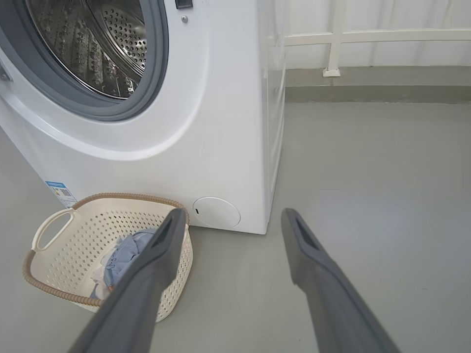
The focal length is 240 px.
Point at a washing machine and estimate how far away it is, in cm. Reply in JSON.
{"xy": [145, 107], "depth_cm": 40.9}
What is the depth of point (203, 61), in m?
0.32
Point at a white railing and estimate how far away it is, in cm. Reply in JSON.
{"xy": [337, 37], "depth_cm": 92.3}
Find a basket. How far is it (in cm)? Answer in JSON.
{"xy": [111, 216], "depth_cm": 55.7}
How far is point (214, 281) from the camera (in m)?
0.48
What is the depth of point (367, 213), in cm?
54.9
